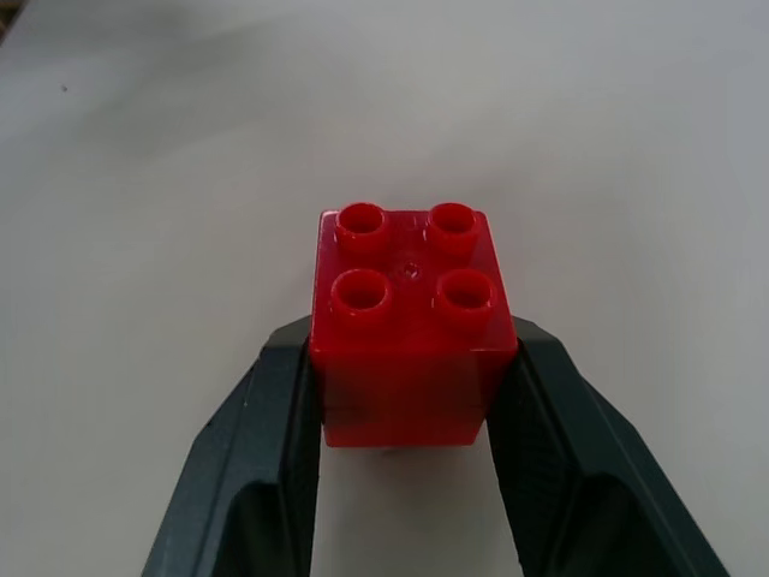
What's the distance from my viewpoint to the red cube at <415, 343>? About 0.072m.
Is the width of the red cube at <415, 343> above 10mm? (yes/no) Yes.
